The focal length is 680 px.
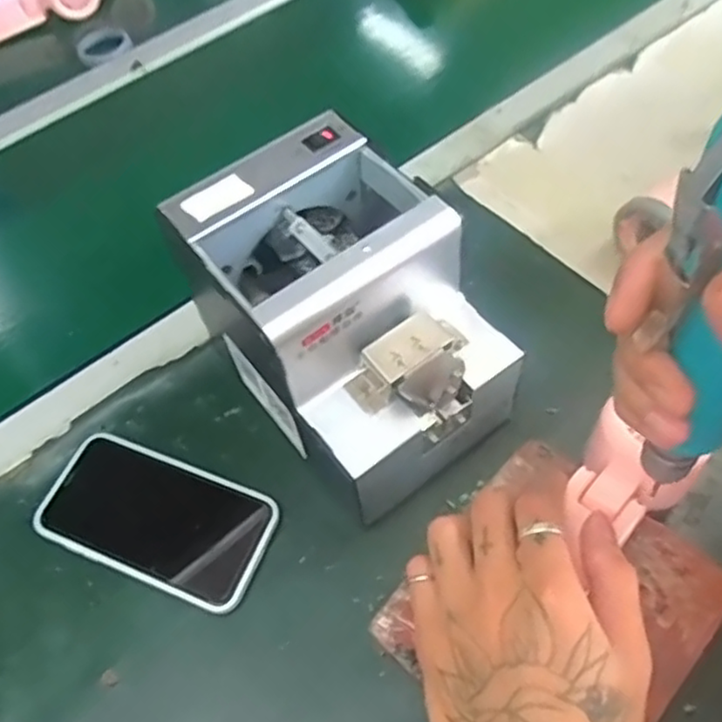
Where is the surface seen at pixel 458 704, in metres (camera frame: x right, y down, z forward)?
(0.043, 0.153, 0.304)

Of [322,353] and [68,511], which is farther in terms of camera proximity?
[68,511]

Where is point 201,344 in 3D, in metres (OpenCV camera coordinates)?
(-0.117, -0.012, 0.503)

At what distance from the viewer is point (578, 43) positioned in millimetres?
1067

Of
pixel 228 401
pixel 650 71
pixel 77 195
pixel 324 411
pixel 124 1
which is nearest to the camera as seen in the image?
pixel 324 411

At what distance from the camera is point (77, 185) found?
3.046 ft

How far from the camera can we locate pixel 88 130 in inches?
36.18

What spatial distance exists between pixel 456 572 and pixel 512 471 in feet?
0.298

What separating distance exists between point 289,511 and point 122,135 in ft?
2.350

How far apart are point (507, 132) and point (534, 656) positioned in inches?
18.37

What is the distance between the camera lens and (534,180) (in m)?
0.571

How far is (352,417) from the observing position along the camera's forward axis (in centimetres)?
37.6

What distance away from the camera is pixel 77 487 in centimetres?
44.4

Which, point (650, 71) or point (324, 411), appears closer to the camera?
point (324, 411)

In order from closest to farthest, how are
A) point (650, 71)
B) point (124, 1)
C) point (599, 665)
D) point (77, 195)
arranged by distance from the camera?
point (599, 665)
point (650, 71)
point (124, 1)
point (77, 195)

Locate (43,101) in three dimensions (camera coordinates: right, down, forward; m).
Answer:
(-0.329, -0.268, 0.707)

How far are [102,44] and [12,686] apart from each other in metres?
0.650

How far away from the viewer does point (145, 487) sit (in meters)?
0.444

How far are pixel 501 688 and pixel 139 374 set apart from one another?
32.7cm

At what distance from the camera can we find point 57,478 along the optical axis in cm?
45.1

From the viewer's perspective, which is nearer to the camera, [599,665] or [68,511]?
[599,665]

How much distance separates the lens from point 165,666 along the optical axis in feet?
1.283

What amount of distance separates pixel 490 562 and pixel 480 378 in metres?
0.115
